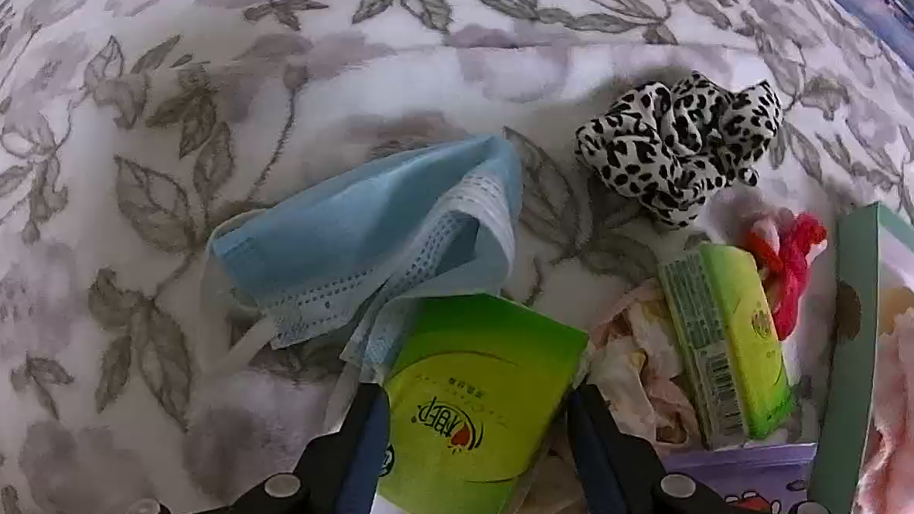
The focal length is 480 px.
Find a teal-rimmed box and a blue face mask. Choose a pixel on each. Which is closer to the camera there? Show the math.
Teal-rimmed box: at (873, 234), depth ≈ 16.3 cm
Blue face mask: at (397, 230), depth ≈ 12.4 cm
Comparison: 12.4 < 16.3
Closer: blue face mask
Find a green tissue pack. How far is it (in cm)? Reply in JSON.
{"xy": [482, 373], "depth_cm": 11.6}
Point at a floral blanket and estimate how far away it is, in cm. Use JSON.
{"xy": [259, 4], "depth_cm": 18.1}
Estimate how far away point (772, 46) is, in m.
0.23
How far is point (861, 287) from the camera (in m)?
0.17
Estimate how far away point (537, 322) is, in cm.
11.8
